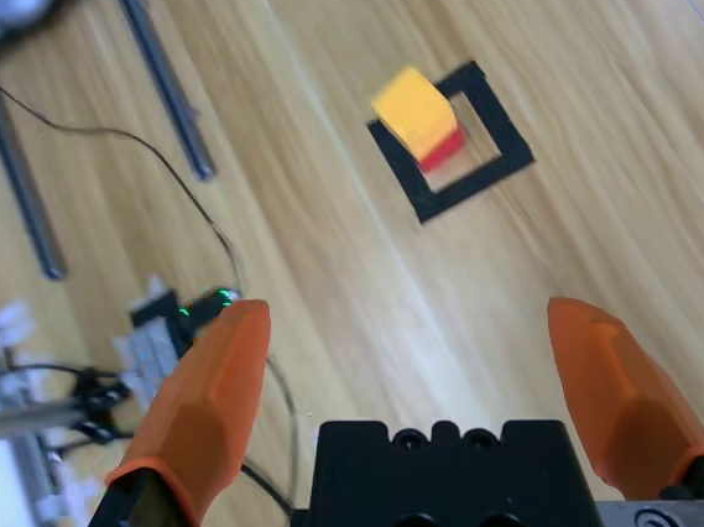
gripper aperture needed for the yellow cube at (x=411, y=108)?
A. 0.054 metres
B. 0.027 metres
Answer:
A
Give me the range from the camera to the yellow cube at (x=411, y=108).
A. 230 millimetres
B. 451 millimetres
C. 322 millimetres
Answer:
C
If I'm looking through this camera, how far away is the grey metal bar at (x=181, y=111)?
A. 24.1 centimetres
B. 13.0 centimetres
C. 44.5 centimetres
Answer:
C
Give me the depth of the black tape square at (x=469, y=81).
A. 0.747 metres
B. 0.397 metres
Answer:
B
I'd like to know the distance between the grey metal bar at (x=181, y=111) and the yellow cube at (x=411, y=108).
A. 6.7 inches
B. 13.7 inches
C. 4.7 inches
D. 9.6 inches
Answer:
D
